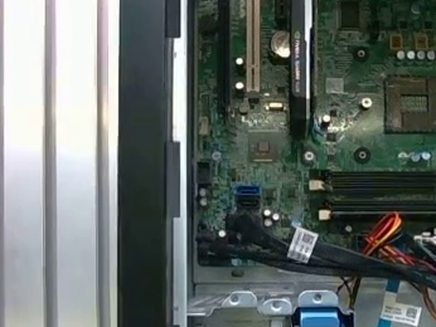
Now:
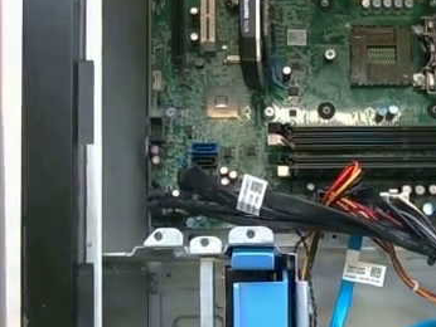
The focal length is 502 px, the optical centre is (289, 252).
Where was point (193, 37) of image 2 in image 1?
[238, 85]
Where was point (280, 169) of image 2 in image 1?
[321, 213]
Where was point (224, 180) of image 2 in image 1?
[268, 222]
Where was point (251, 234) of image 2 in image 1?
[318, 297]
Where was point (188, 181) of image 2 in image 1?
[238, 227]
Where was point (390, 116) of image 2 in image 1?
[422, 161]
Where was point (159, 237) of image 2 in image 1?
[235, 299]
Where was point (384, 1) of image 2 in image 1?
[418, 54]
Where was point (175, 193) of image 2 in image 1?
[222, 233]
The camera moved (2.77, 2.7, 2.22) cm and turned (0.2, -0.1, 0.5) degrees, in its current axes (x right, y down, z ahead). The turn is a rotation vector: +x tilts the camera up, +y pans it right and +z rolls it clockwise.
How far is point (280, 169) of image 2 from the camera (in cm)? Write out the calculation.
Same point in image 1: (321, 213)
Lens distortion: small
With the camera's turn undone = (321, 213) rotated by (-0.2, 0.1, -0.5) degrees = (322, 214)
Parallax in y = 214 - 169 = 45 px
Pixels from centre = 214 - 252 = -38 px
Depth = (focal length × move down - pixels from centre × move ahead) / parallax = (502 × 2.7 - (-38) × 2.22) / 45 = (1355.4 - (-84.36)) / 45 = 1439.76 / 45 = 32.0 cm
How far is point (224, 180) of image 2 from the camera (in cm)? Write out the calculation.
Same point in image 1: (268, 222)
Lens distortion: small
With the camera's turn undone = (268, 222) rotated by (-0.2, 0.1, -0.5) degrees = (269, 224)
Parallax in x = 269 - 224 = 45 px
Pixels from centre = 269 - 289 = -20 px
Depth = (focal length × move right - pixels from centre × move ahead) / parallax = (502 × 2.77 - (-20) × 2.22) / 45 = (1390.54 - (-44.4)) / 45 = 1434.94 / 45 = 31.9 cm
